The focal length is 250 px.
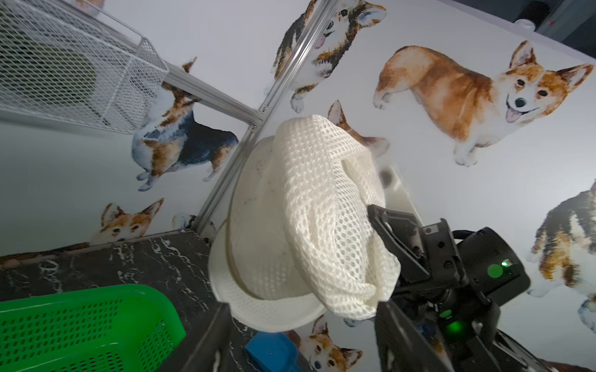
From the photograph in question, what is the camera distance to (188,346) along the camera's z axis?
2.82 inches

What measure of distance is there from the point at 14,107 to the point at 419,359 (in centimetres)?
39.2

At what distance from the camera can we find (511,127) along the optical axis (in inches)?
22.21

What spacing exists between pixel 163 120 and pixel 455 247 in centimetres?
58.7

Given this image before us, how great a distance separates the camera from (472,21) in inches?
23.68

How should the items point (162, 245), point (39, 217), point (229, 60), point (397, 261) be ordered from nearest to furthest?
point (397, 261)
point (39, 217)
point (229, 60)
point (162, 245)

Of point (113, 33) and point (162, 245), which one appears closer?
point (113, 33)

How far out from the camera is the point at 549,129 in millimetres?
536

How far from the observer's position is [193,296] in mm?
640

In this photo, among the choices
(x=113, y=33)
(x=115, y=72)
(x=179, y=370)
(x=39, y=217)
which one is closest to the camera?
(x=179, y=370)

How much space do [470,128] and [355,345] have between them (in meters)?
0.620

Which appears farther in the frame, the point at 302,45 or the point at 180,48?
the point at 302,45

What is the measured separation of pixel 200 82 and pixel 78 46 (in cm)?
29.2

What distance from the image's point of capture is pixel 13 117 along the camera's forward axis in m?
0.363

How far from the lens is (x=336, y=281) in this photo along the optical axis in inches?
6.19

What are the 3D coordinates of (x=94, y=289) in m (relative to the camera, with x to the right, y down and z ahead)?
(-0.319, 0.152, 0.408)

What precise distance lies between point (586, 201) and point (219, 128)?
2.863 ft

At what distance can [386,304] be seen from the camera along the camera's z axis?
9.0 centimetres

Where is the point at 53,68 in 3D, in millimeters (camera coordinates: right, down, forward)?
(-257, -117, 264)

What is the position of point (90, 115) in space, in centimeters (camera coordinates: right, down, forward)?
(-26.1, -8.5, 31.8)

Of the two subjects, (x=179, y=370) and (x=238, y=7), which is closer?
(x=179, y=370)

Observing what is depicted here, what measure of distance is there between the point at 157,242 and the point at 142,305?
291 mm

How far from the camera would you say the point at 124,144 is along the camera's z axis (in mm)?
522
